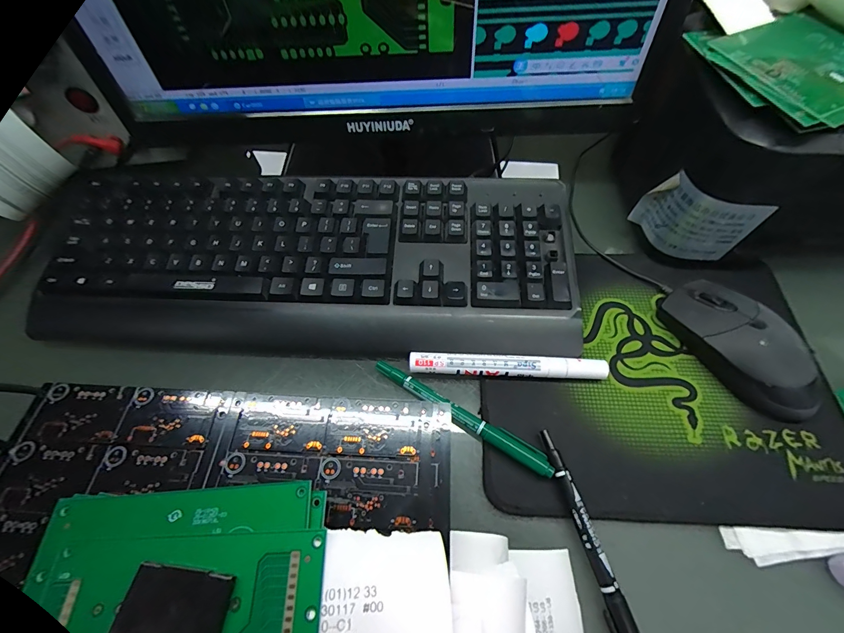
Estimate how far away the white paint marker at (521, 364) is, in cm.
26.4
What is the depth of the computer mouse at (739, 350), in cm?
25.6
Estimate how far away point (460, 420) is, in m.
0.245
